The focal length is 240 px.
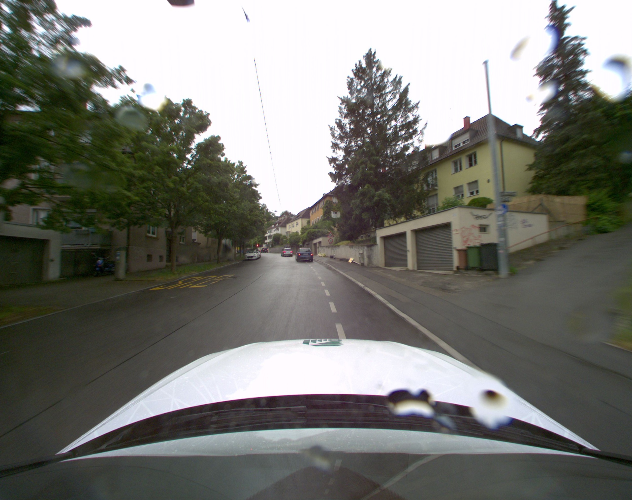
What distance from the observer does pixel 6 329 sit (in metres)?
5.71

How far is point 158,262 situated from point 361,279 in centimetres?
1704

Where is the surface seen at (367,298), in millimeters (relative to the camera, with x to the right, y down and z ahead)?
(1589, 1438, 7281)

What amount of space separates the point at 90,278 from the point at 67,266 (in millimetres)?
1347

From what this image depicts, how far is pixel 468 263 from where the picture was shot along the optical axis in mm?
9804

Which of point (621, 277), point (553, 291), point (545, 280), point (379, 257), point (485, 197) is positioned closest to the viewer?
point (621, 277)

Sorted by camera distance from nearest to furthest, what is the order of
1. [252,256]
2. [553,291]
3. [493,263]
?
[553,291] < [493,263] < [252,256]

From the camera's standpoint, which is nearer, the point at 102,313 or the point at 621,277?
the point at 621,277

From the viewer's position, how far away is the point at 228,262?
93.4 feet

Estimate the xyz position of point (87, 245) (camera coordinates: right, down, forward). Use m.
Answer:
(-13.89, -0.29, 14.90)

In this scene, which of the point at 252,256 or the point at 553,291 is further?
the point at 252,256

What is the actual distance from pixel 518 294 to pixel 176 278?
15061mm

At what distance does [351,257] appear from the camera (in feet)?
71.6

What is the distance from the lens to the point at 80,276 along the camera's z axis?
14.0 m

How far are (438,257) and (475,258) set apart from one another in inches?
115

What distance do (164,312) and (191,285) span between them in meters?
5.03

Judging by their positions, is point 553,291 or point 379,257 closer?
point 553,291

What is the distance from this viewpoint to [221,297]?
24.6 feet

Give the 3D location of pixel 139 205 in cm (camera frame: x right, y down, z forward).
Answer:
(-1062, -266, 1462)

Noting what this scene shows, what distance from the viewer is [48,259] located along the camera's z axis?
40.6 feet

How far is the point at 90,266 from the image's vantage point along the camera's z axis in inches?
586

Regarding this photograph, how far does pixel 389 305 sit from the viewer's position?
627 centimetres

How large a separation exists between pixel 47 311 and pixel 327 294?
7.89m
